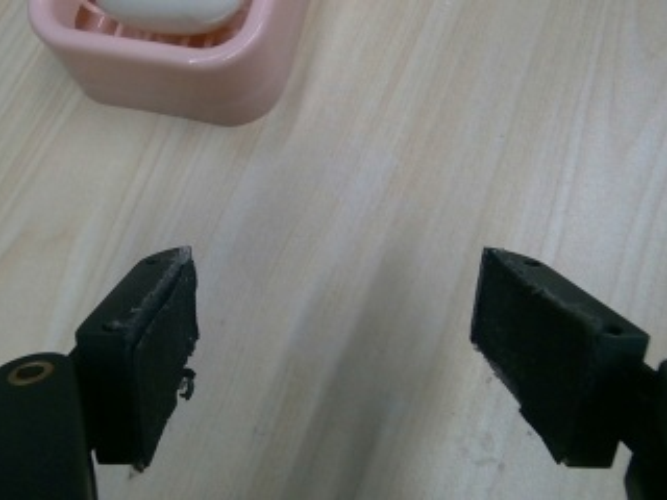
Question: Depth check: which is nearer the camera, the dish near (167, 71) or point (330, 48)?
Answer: The dish near (167, 71)

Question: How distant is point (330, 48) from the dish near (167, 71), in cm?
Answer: About 6.4 centimeters

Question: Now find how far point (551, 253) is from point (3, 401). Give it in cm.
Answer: About 15.2 centimeters

